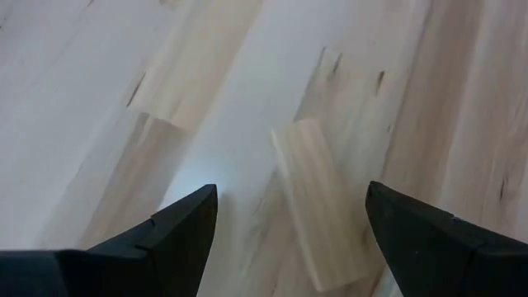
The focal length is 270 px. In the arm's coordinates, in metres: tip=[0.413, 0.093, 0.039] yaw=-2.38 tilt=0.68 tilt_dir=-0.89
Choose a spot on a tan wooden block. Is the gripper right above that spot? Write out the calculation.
Tan wooden block: at (317, 202)
Going straight down, the gripper lands at: (283, 206)
Gap right in the image ~ 0.018 m
Gap up in the image ~ 0.003 m
Image right, in the arm's axes = (cos(yaw), sin(yaw)) = (cos(-2.38), sin(-2.38)) = (-0.724, -0.690)
Image up, in the arm's axes = (-sin(yaw), cos(yaw)) = (0.690, -0.724)
Move = gap right * image right + gap up * image up = 0.018 * (-0.724, -0.690) + 0.003 * (0.690, -0.724) = (-0.011, -0.015) m
Goal = tip + move = (0.413, 0.093) + (-0.011, -0.015) = (0.402, 0.078) m
Length of the move = sqrt((-0.011)**2 + (-0.015)**2) = 0.019 m
Lined up (within 0.02 m)? 0.019 < 0.02, so yes
